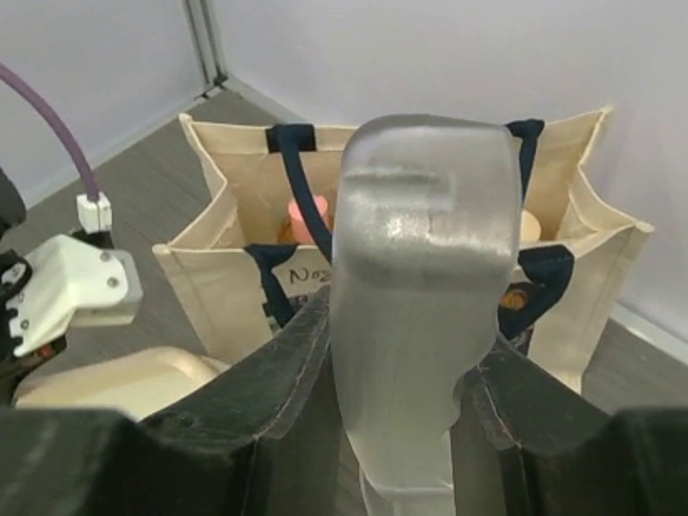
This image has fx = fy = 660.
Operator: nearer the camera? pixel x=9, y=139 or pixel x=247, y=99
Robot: Pixel x=9, y=139
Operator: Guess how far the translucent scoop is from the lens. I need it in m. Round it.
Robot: About 0.07 meters
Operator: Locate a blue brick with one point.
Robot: Blue brick not visible
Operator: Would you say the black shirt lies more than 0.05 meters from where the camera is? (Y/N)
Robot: Black shirt not found
